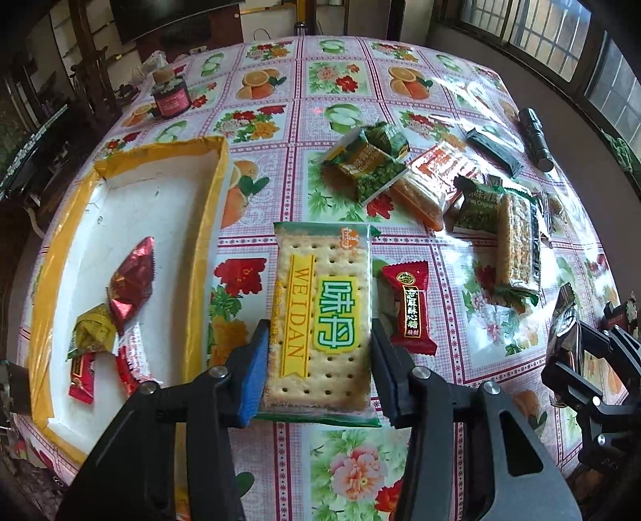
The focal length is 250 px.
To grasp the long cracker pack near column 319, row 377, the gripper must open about 4.4 centimetres.
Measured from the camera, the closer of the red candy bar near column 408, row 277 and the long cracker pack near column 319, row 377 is the long cracker pack.
